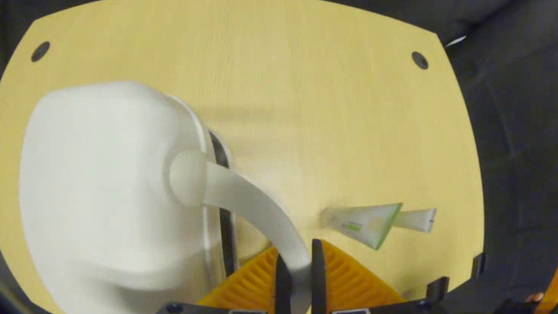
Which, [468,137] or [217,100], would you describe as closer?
[217,100]

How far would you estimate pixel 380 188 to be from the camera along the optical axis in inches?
17.89

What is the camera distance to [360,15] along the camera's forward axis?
0.555 m

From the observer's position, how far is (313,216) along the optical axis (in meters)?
0.412

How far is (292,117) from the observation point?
1.478ft

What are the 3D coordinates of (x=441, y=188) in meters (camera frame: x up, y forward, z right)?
(-0.093, 0.487, 0.393)

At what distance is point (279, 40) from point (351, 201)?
1.367 ft

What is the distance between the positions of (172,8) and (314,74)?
401 millimetres

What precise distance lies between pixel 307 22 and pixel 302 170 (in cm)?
41.5

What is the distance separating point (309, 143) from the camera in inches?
17.57

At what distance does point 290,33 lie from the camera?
489 mm

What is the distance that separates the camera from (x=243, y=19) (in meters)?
0.471

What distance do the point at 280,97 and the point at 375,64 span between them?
27.8 centimetres

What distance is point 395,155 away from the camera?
18.94 inches

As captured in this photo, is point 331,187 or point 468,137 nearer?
point 331,187

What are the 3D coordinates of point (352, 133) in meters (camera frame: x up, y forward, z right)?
(0.054, 0.470, 0.149)
